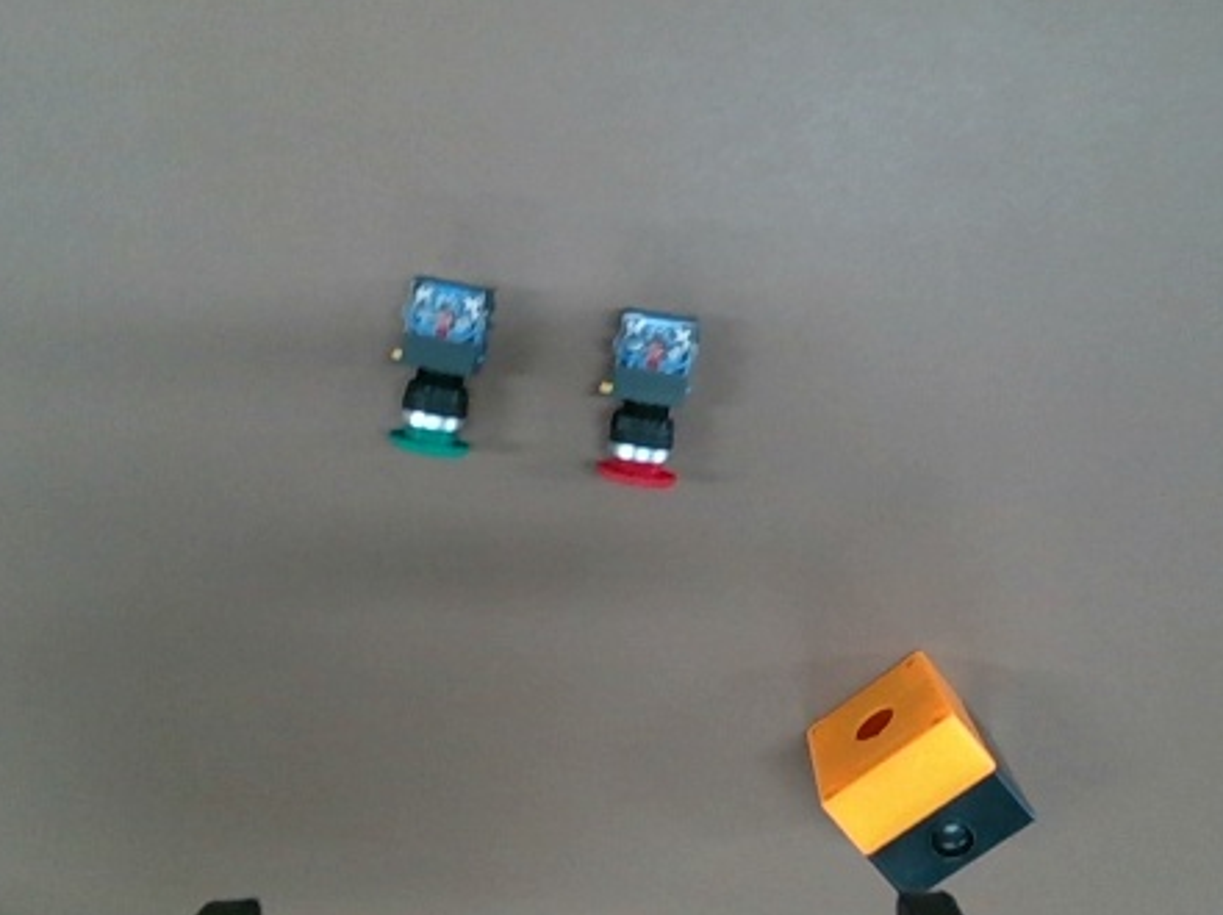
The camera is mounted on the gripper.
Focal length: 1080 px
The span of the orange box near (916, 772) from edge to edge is 7.8 centimetres.
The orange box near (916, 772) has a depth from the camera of 47.1 centimetres.
